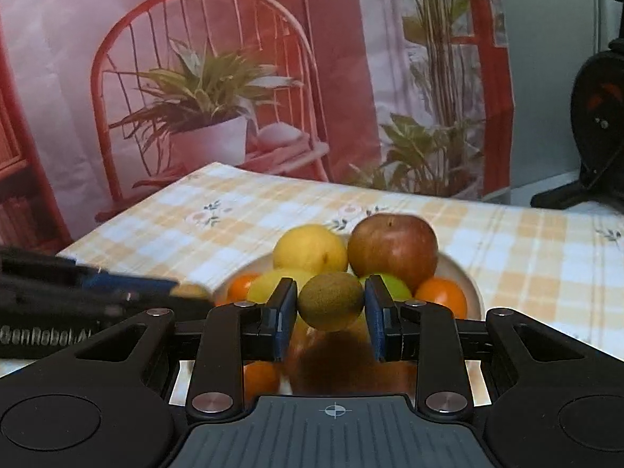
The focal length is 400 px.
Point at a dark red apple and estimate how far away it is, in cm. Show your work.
Position in the image: (394, 244)
Opposite edges: (351, 235), (437, 261)
Size in pixels = √((437 − 351)² + (261 − 235)²) = 90 px
Real size ≈ 6.4 cm
Distance from the camera = focal length × real size ÷ size in pixels = 400 × 6.4 ÷ 90 = 28.4 cm
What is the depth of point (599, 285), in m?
0.25
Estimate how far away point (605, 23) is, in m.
1.16
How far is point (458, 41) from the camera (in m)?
0.81
